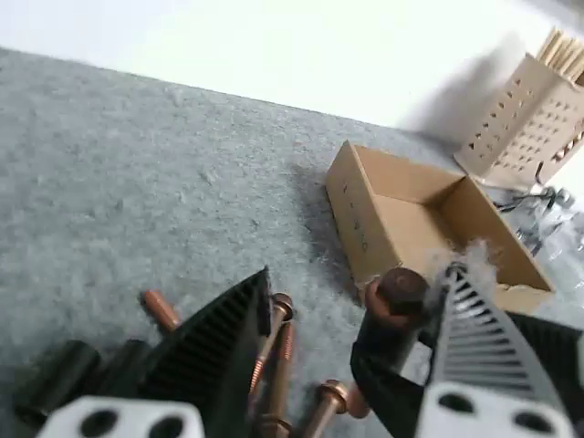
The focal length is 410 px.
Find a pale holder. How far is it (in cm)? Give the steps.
Pixel: (537, 109)
Endpoints: (495, 185), (563, 76)
Span in pixels = √((563 - 495)² + (185 - 76)²) = 128 px
Actual span ≈ 15.7 cm
Depth = focal length · actual span / span in pixels = 410 · 15.7 / 128 = 50.3 cm
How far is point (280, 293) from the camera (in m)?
0.259
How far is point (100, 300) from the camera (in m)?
0.224
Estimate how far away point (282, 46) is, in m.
0.455
